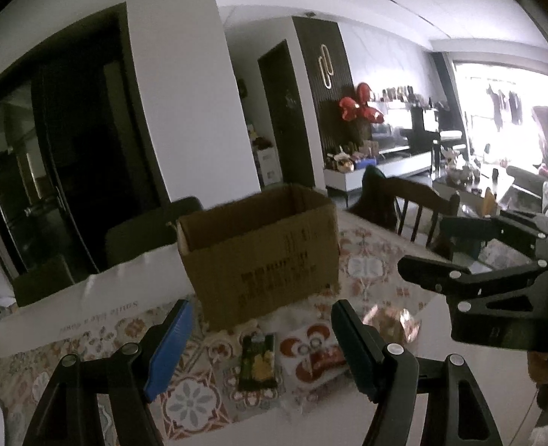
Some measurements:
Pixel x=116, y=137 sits 1.19 metres from the camera.
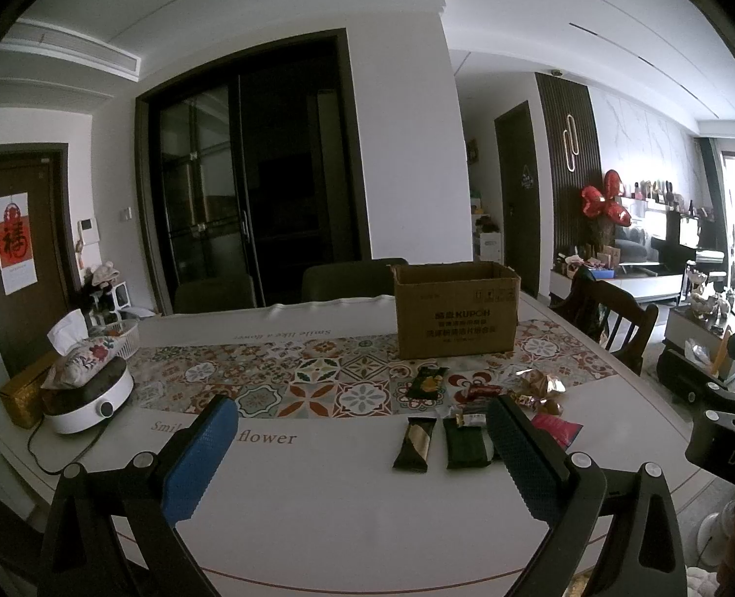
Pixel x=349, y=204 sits 1.70 metres from the camera.
